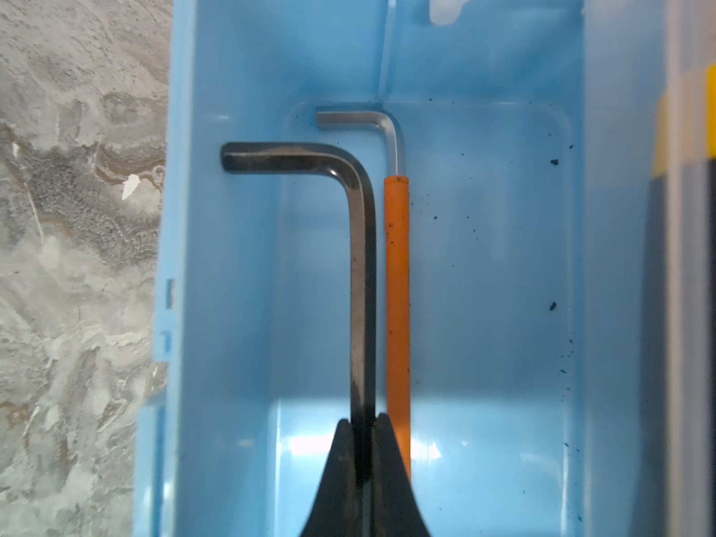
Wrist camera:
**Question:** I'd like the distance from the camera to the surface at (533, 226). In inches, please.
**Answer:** 5.6

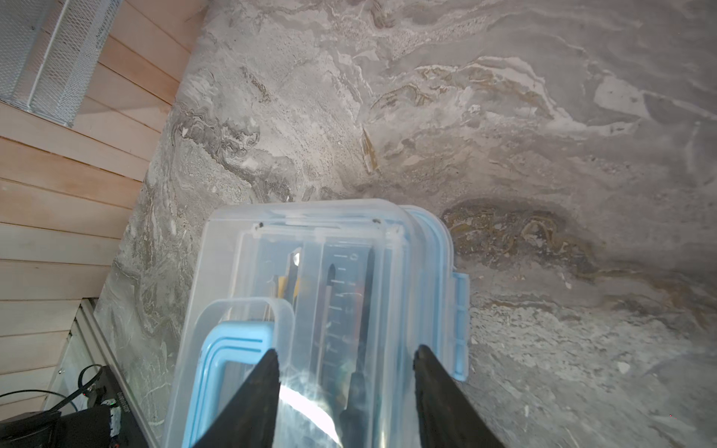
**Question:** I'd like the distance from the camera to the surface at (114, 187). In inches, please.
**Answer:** 22.3

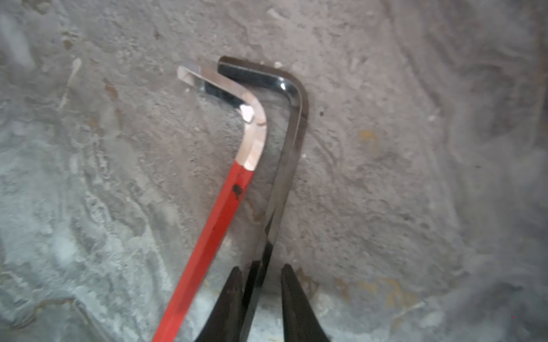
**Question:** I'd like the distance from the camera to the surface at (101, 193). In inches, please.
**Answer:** 4.2

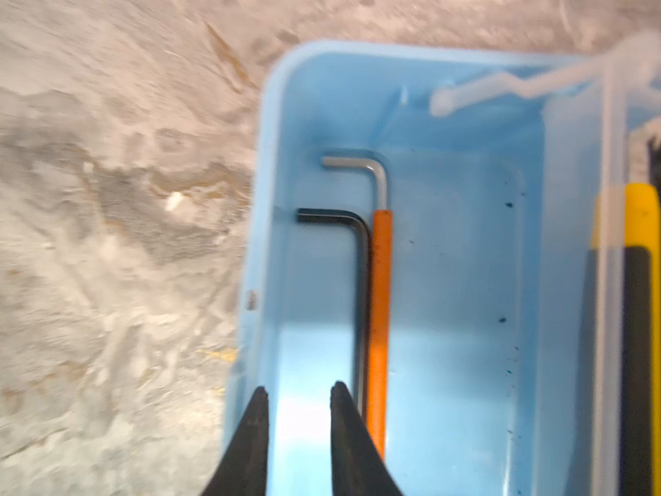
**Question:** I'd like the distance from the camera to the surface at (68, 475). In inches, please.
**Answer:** 6.0

